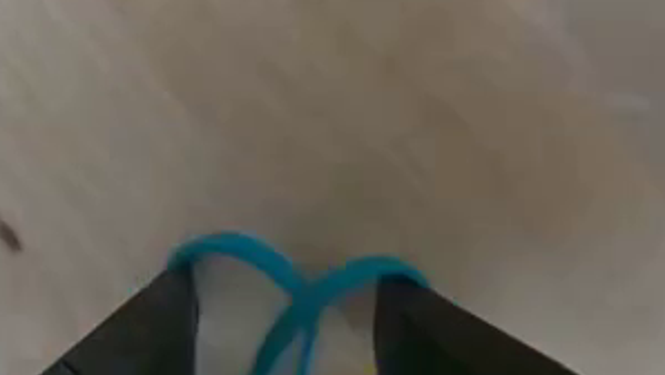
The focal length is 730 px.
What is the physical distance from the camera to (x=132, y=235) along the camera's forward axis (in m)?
0.105

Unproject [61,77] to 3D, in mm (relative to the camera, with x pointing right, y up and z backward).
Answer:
(-37, 15, -96)

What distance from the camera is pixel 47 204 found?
102 millimetres

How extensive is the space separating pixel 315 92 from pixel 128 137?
27mm

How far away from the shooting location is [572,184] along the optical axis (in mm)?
106

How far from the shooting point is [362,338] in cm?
11.4

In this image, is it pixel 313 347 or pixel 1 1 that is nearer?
pixel 1 1

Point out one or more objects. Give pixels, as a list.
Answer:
- teal rubber band (280, 306)

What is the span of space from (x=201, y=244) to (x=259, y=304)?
0.044 ft

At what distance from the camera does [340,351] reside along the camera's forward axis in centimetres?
11.4

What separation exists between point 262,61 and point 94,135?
0.026 meters

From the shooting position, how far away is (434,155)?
104 millimetres

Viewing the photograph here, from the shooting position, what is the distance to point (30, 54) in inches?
3.70

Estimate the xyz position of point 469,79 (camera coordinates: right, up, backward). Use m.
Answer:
(0.018, 0.014, -0.100)

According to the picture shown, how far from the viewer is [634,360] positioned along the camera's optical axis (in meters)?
0.118

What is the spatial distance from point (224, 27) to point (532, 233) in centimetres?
5.2
